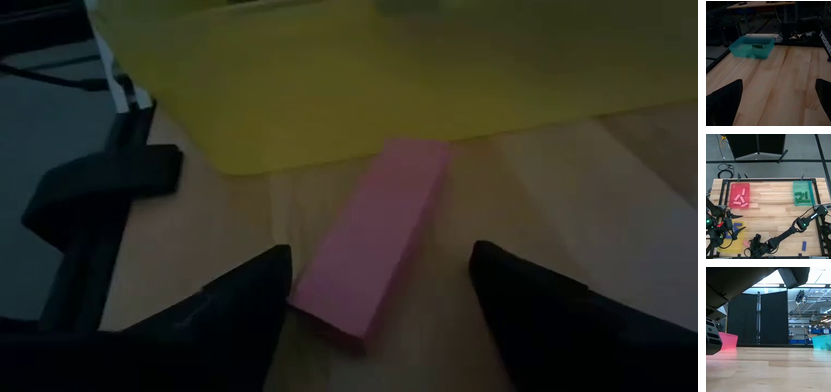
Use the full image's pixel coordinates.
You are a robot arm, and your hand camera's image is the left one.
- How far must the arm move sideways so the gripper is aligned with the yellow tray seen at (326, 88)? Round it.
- 2 cm to the left
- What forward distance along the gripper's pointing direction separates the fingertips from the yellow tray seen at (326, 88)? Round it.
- about 2 cm
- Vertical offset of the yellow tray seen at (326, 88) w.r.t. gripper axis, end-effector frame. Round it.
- 5 cm up
